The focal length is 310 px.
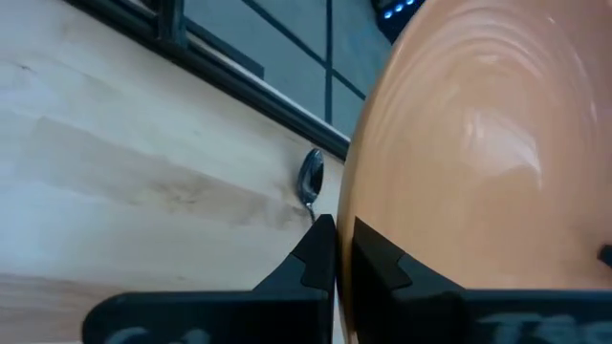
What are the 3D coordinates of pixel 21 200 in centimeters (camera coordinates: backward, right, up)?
(-18.7, -17.5, -1.5)

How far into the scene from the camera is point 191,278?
249 mm

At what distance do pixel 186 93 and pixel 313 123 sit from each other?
166 millimetres

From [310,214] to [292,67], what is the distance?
1.759 meters

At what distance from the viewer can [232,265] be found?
0.919ft

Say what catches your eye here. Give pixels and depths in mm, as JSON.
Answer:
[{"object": "spoon", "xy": [310, 179], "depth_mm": 363}, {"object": "plate", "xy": [478, 163], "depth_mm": 145}]

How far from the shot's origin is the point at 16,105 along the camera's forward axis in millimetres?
198

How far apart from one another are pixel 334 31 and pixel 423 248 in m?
2.704

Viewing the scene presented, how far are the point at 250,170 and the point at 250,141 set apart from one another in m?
0.033

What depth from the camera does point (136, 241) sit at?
22.7 centimetres

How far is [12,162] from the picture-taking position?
18.8 cm

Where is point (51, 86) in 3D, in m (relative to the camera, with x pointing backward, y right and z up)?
(-0.214, -0.180, 0.062)

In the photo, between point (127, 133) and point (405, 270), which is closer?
point (405, 270)

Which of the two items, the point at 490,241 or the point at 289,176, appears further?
the point at 289,176

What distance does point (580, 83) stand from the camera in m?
0.158

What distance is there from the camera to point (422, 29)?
109 mm

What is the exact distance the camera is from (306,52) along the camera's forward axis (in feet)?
7.039

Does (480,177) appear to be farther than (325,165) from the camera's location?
No
